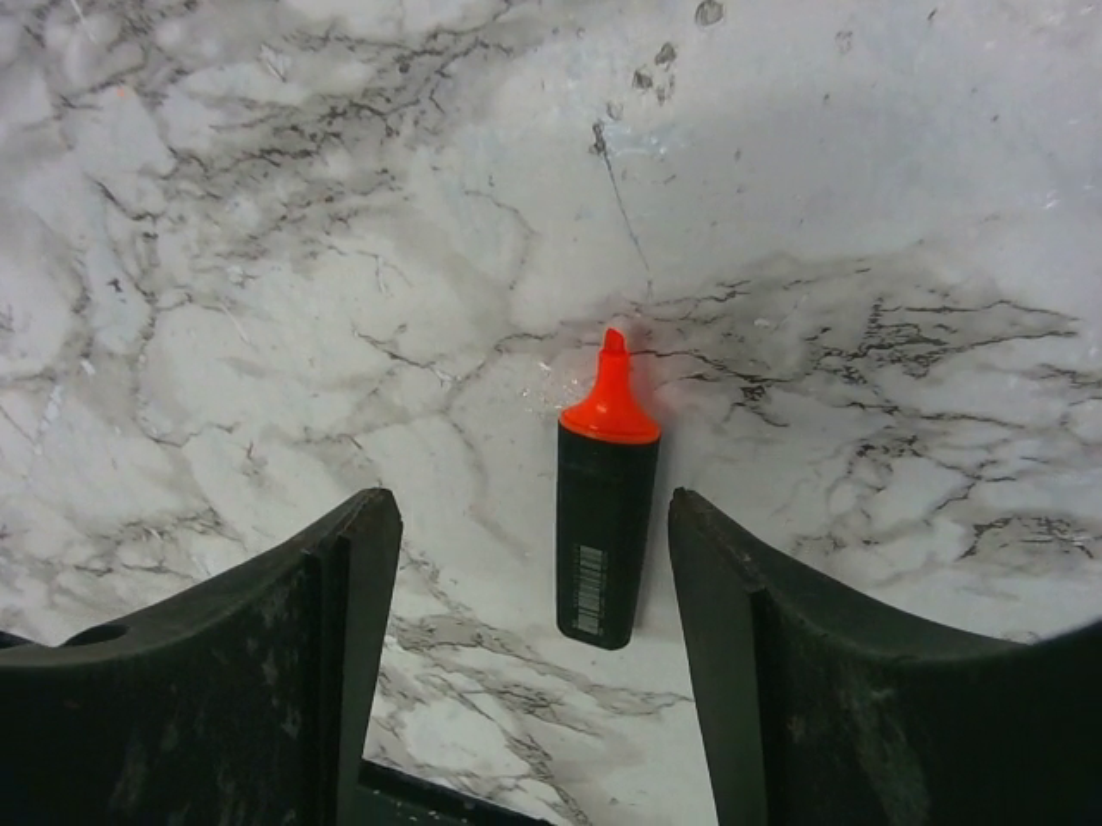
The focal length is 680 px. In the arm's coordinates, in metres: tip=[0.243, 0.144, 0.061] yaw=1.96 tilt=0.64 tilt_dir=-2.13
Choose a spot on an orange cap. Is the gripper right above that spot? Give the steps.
Orange cap: at (610, 417)
Spot straight below the gripper: (583, 452)
Error right in the image ≈ 0.006 m
Error up in the image ≈ 0.010 m
Image right, in the arm's axes = (cos(yaw), sin(yaw)) = (cos(1.96), sin(1.96)) = (-0.379, 0.925)
Image up, in the arm's axes = (-sin(yaw), cos(yaw)) = (-0.925, -0.379)
Move = error right × image right + error up × image up = 0.006 × (-0.379, 0.925) + 0.010 × (-0.925, -0.379) = (-0.012, 0.002) m
Target = tip + move = (0.243, 0.144) + (-0.012, 0.002) = (0.231, 0.146) m
Length of the move = √((-0.012)² + 0.002²) = 0.012 m
Lined up (within 0.02 m)? 0.012 < 0.02, so yes
